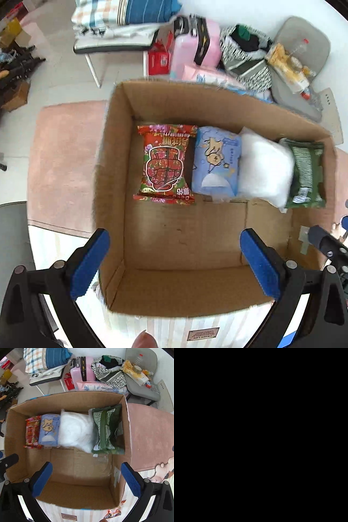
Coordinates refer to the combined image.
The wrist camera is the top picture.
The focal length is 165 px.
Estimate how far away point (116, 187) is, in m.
0.19
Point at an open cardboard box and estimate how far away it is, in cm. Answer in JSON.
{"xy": [117, 166], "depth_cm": 18.9}
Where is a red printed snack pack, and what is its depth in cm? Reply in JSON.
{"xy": [165, 166], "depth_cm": 21.6}
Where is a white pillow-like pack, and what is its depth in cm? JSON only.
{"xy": [264, 166], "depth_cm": 21.2}
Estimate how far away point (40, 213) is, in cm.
23.3
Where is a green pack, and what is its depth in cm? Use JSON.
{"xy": [307, 174], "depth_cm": 20.1}
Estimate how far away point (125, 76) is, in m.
0.97
